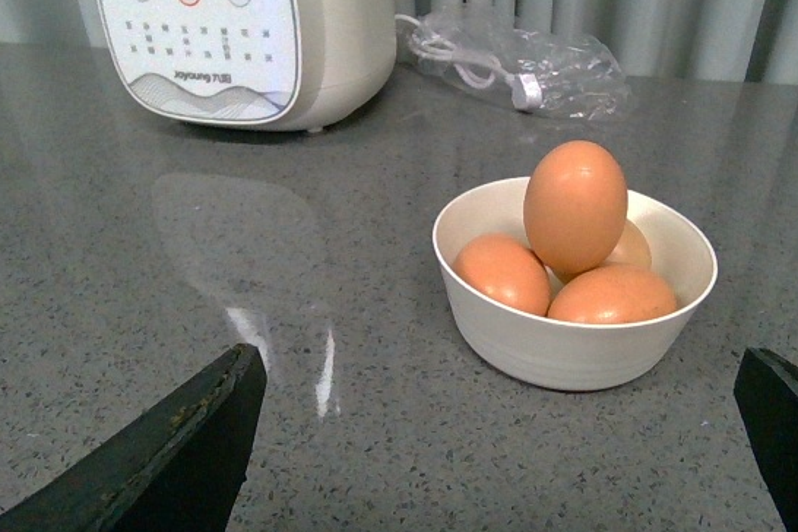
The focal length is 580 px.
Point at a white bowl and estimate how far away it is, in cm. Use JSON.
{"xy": [547, 352], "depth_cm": 21.7}
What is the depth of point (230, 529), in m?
0.185
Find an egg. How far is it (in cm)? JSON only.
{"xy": [494, 262], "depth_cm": 24.6}
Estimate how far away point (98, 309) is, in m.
0.279
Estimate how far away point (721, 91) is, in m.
0.609
